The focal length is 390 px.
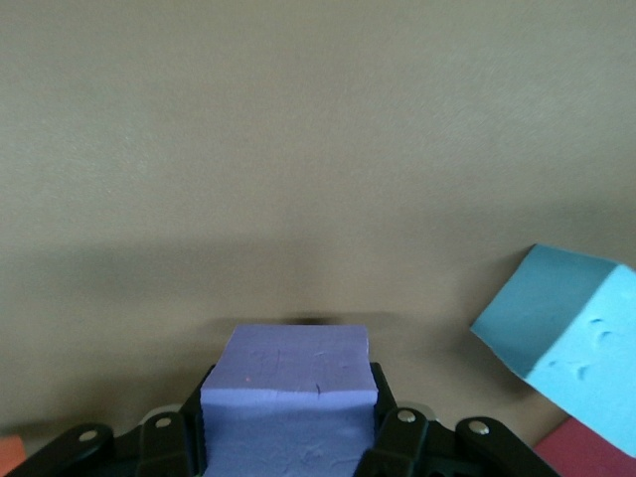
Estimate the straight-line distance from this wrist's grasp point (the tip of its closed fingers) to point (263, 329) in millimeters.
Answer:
26

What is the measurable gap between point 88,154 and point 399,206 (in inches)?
6.60

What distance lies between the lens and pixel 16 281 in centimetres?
21.2

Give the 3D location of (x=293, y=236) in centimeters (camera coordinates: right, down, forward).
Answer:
(-1.4, -0.2, 20.7)

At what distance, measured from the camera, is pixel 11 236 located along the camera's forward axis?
20.9 cm

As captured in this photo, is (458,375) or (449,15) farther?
(458,375)

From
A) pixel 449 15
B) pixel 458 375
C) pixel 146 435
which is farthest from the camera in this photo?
pixel 458 375

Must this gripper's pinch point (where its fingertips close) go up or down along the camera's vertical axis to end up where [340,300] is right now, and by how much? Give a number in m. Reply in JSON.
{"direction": "up", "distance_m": 0.027}

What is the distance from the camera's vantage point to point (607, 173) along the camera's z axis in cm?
20.1

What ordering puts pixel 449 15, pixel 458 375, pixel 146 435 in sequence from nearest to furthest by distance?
pixel 146 435, pixel 449 15, pixel 458 375

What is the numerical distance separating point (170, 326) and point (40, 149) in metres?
0.117

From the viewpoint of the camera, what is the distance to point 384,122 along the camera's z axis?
0.199 meters

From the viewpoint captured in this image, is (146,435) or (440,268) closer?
(146,435)

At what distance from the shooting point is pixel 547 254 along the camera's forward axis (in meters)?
0.192

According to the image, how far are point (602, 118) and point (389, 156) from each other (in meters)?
0.112

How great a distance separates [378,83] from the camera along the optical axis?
0.197 meters

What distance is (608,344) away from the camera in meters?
0.152

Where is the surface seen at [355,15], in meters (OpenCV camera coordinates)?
(0.018, -0.113, 0.192)

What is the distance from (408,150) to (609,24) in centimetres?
11.7

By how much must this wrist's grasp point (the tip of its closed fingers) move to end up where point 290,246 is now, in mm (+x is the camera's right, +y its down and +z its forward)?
(-5, -56, 44)

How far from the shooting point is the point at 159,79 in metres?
0.197

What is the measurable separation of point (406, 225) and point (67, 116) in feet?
0.618

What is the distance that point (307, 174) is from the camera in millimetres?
203

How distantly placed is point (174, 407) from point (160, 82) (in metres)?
0.179

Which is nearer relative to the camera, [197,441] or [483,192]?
[197,441]

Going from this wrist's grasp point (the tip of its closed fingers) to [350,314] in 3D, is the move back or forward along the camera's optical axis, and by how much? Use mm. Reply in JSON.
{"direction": "forward", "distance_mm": 48}

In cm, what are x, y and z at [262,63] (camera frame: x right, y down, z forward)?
(-2.9, -9.0, 19.6)
